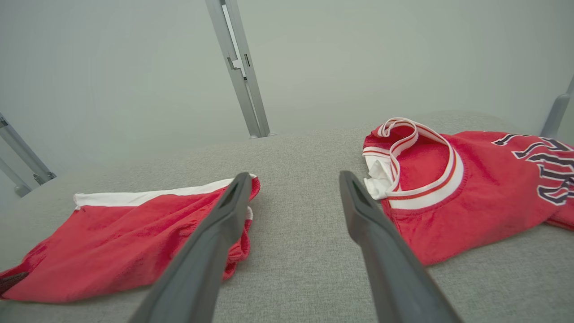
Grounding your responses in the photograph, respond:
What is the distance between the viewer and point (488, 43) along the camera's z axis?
59.5 centimetres

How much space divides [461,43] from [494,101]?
0.237 m

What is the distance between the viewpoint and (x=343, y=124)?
751 millimetres

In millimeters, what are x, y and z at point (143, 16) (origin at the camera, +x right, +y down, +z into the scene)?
(-412, -413, 612)

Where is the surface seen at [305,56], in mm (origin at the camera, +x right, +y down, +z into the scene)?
(52, -305, 644)

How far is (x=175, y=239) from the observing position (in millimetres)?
206

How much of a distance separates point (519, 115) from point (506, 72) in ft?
0.560

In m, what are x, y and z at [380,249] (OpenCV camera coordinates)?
(0.029, 0.028, 0.069)

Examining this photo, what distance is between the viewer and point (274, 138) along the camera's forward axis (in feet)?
1.480

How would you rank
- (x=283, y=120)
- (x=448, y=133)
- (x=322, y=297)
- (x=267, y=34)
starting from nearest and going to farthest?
(x=322, y=297) → (x=448, y=133) → (x=267, y=34) → (x=283, y=120)

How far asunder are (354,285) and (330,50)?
0.616 m

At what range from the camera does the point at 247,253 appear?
205 millimetres

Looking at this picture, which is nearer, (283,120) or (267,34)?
(267,34)

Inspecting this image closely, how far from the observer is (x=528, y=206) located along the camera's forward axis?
183 millimetres

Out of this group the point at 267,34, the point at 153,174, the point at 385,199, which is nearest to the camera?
the point at 385,199

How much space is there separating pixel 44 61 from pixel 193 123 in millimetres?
532

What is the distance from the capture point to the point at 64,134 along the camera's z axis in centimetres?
85.2

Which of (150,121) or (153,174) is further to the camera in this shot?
(150,121)

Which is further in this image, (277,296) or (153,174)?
(153,174)

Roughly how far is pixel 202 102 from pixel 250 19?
11.79 inches

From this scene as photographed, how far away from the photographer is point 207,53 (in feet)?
2.157

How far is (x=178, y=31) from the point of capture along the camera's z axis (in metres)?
0.630

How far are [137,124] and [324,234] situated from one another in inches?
33.62
